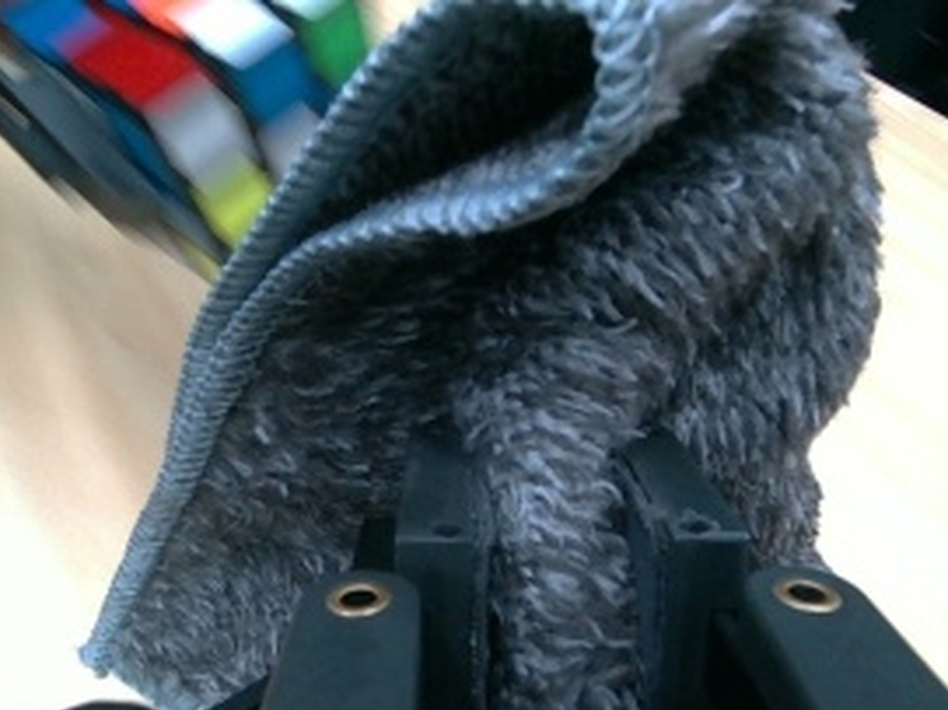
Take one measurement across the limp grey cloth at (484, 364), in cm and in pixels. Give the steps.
Physical span: about 8.0 cm
Opposite edges: (220, 277), (808, 472)
Span in the image = sqrt((808 - 220)^2 + (472 - 277)^2) = 619 px
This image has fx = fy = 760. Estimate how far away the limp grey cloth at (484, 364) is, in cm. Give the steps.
Distance = focal length * physical span / span in the image = 760 * 8.0 / 619 = 9.8 cm
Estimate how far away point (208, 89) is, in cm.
14.6
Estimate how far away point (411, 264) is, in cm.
9.1
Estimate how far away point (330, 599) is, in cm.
6.9
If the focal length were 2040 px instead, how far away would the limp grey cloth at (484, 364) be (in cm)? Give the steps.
Distance = focal length * physical span / span in the image = 2040 * 8.0 / 619 = 26.4 cm
